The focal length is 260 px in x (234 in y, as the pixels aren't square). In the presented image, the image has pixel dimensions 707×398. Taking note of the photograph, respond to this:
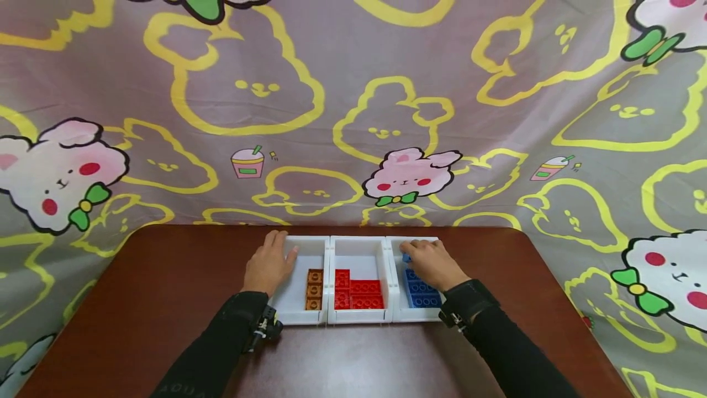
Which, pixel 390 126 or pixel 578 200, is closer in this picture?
pixel 390 126

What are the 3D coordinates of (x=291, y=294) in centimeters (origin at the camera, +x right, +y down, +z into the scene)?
(-13.6, 21.2, 53.3)

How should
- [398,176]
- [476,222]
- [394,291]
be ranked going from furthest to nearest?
[476,222] > [398,176] > [394,291]

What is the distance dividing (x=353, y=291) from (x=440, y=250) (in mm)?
200

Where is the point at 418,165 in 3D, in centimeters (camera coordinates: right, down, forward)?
(12.1, -7.6, 53.2)

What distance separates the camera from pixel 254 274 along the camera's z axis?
454 mm

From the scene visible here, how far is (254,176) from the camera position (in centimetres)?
50.0

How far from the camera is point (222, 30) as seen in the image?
1.025 ft

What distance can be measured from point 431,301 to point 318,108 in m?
0.46

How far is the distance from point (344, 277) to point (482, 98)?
1.468 ft

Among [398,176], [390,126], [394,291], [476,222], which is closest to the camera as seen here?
[390,126]

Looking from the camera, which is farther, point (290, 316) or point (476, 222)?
point (476, 222)

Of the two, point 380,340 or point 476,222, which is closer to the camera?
point 380,340

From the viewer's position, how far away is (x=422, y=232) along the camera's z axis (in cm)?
77.3

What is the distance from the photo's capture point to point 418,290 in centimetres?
55.3

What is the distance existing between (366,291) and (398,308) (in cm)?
8.2

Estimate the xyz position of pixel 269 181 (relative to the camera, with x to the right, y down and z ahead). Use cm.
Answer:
(-17.7, -3.9, 52.4)

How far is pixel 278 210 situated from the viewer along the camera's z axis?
1.991 ft

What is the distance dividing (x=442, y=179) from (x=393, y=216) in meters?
0.17

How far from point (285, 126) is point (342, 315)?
0.38m

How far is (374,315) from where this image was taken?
495mm

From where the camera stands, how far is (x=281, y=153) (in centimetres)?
47.2

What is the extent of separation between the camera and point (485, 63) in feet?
1.20
